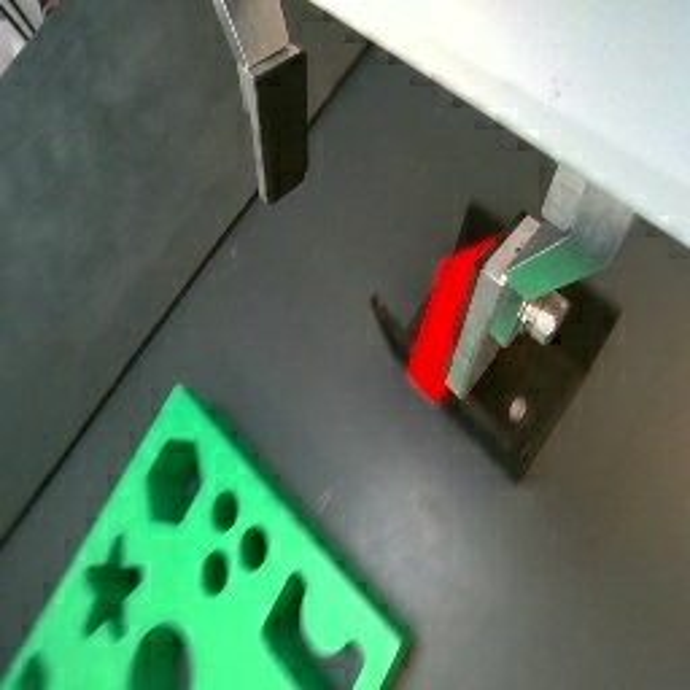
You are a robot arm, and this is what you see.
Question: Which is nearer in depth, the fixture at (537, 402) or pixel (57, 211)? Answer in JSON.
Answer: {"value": "fixture at (537, 402)"}

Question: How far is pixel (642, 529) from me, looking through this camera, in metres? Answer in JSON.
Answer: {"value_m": 0.262}

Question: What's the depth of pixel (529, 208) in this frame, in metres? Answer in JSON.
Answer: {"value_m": 0.349}

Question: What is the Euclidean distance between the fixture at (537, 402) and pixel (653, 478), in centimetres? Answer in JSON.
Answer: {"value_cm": 7.6}

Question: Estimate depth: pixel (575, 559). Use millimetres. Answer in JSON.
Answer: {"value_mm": 269}

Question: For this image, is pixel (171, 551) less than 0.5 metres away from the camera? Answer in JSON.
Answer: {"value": true}

